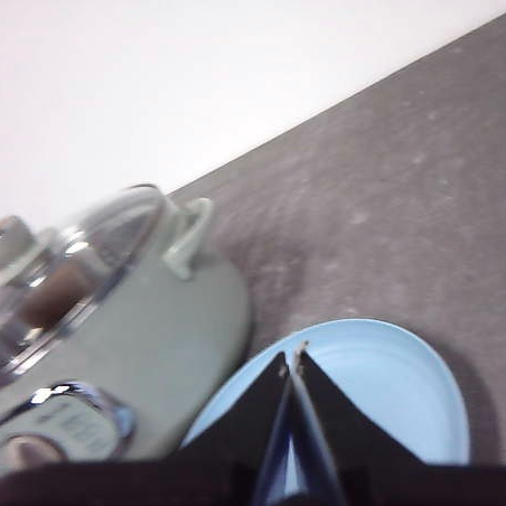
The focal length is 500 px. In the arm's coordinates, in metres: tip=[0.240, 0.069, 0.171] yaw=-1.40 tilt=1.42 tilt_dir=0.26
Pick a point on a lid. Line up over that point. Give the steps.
Lid: pixel (20, 330)
Going straight down, the gripper lands: below the picture
Error right in the picture: about -0.308 m
Error up in the picture: about 0.258 m
Picture right, in the arm's axes = (cos(yaw), sin(yaw)) = (cos(-1.40), sin(-1.40)) = (0.170, -0.985)
Picture up, in the arm's axes = (-sin(yaw), cos(yaw)) = (0.985, 0.170)
Move = error right * picture right + error up * picture up = -0.308 * (0.170, -0.985) + 0.258 * (0.985, 0.170) = (0.202, 0.347) m
Goal = tip + move = (0.240, 0.069) + (0.202, 0.347) = (0.442, 0.416) m
Length of the move = sqrt(0.202^2 + 0.347^2) = 0.402 m
Lined up already (within 0.02 m)? 0.402 >= 0.02, so no
